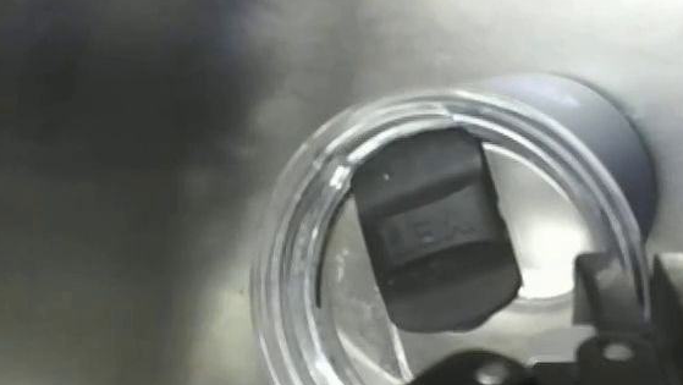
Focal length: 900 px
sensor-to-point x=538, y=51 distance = 33.6 cm
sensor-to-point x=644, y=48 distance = 31.5 cm
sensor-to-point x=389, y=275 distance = 20.3 cm
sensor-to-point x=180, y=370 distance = 42.8 cm
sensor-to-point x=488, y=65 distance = 34.6 cm
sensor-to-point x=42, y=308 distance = 34.2 cm
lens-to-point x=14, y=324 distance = 33.1 cm
